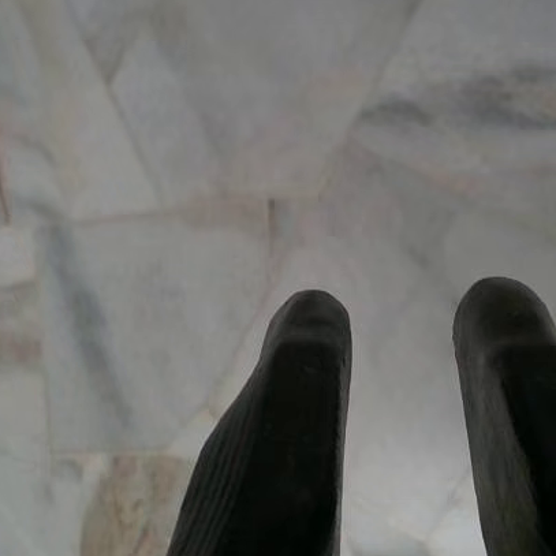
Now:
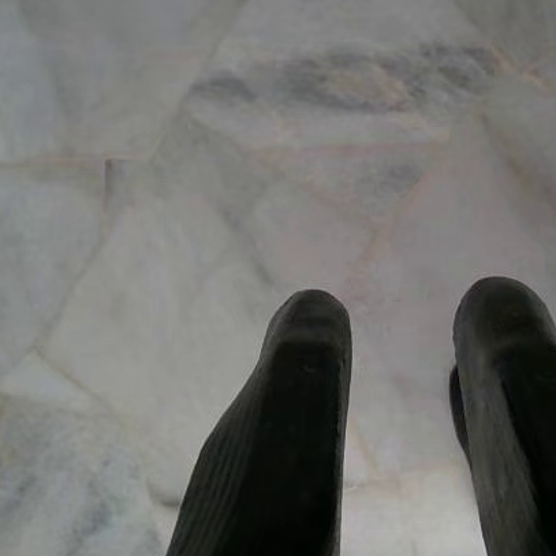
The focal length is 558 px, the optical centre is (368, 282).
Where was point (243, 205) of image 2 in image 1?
[430, 237]
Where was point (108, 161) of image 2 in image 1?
[271, 200]
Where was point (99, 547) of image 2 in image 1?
out of view
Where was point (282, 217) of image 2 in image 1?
[475, 248]
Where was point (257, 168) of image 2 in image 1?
[442, 197]
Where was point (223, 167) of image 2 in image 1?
[403, 198]
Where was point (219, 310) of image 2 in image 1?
[412, 352]
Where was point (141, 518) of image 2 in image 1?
out of view
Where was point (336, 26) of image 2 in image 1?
[518, 39]
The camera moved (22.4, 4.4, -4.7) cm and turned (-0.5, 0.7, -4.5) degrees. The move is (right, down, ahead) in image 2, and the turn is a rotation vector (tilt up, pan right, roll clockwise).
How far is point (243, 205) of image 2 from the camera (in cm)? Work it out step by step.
Match in image 1: (430, 237)
Lens distortion: small
With the camera's turn undone = (430, 237) rotated by (0.5, -0.7, 4.5) degrees = (427, 237)
Parallax in x = 427 - 243 = 184 px
Pixels from centre = 427 - 368 = 59 px
Depth = (focal length · move right - pixels from centre · move ahead) / parallax = (558 · 22.4 - 59 · (-4.7)) / 184 = (12499.2 - (-277.3)) / 184 = 12776.5 / 184 = 69.4 cm
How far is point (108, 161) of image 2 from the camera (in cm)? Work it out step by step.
Match in image 1: (271, 200)
Lens distortion: small
With the camera's turn undone = (271, 200) rotated by (0.5, -0.7, 4.5) degrees = (271, 187)
Parallax in x = 271 - 108 = 163 px
Pixels from centre = 271 - 368 = -97 px
Depth = (focal length · move right - pixels from centre · move ahead) / parallax = (558 · 22.4 - (-97) · (-4.7)) / 163 = (12499.2 - 455.9) / 163 = 12043.3 / 163 = 73.9 cm
